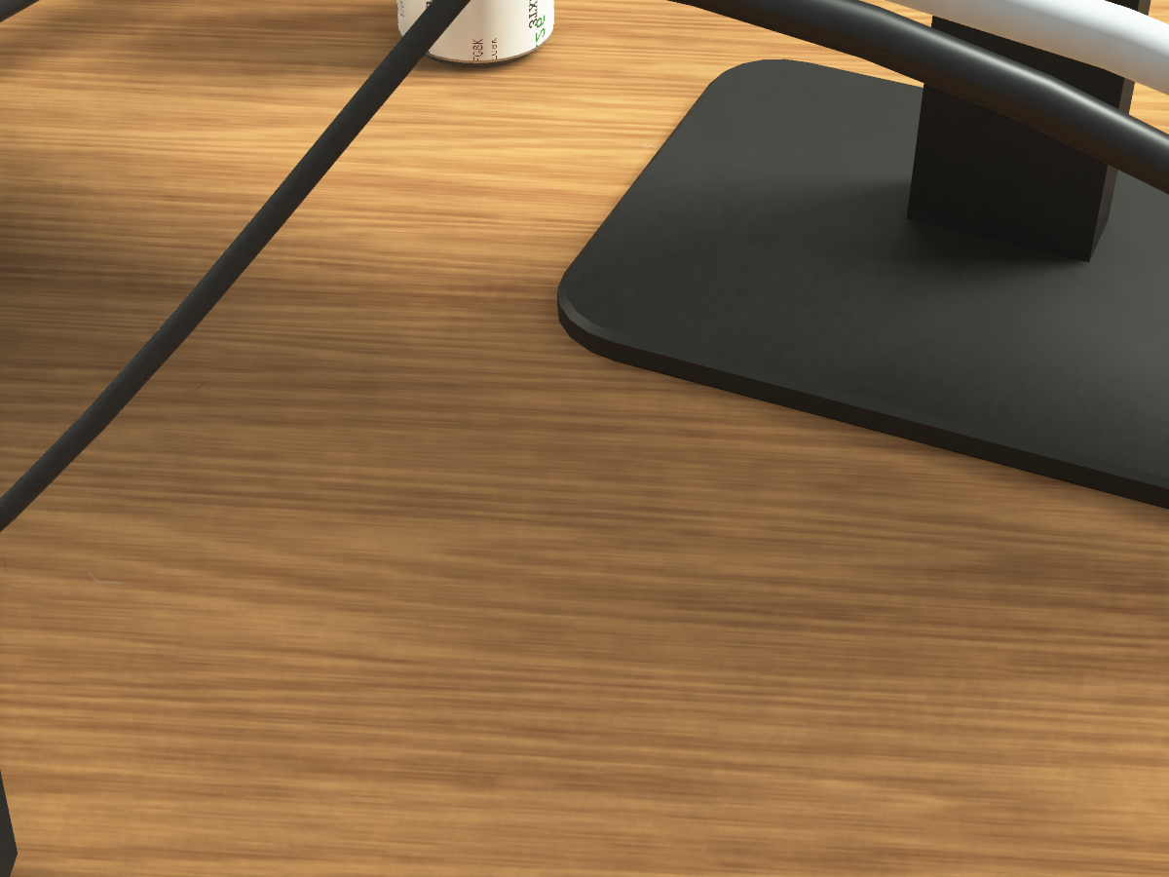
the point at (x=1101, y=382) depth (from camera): 23.8in
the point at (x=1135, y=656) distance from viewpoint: 21.1in
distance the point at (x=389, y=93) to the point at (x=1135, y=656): 11.2in
